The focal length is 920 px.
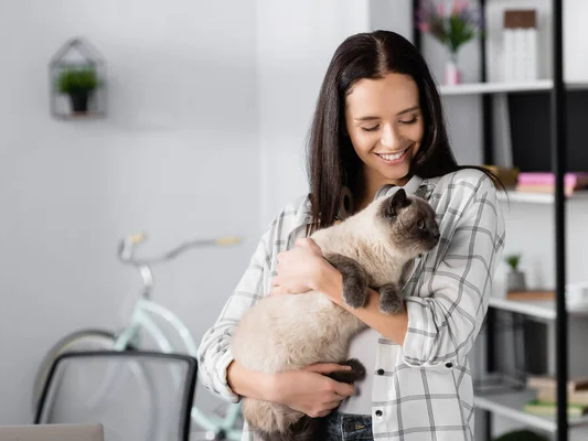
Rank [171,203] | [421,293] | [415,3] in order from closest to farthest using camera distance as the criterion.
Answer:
[421,293], [415,3], [171,203]

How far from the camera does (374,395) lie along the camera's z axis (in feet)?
4.82

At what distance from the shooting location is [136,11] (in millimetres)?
4257

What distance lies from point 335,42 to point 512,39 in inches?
29.8

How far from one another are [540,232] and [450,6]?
1000 mm

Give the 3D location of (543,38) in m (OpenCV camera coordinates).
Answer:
(0.98, -0.72, 3.60)

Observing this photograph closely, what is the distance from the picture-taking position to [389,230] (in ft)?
4.97

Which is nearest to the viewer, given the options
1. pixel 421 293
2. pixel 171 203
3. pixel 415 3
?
pixel 421 293

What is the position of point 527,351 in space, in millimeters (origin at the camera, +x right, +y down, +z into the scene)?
(951, 532, 3716)

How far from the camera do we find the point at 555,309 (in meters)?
3.11

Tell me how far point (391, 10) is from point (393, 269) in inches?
91.0

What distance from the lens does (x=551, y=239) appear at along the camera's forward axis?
3646mm

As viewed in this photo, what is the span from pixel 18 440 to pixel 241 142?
334 cm

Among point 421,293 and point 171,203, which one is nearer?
point 421,293

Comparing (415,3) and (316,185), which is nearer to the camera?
(316,185)

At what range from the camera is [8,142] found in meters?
4.01

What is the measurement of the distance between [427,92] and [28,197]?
2.87 m

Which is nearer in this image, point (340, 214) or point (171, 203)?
point (340, 214)

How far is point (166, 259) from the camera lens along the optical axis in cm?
431

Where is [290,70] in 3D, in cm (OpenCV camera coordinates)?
(-2, -70, 429)

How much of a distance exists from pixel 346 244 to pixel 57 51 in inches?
114

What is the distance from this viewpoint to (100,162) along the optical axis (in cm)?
422

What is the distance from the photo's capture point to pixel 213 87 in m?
4.46
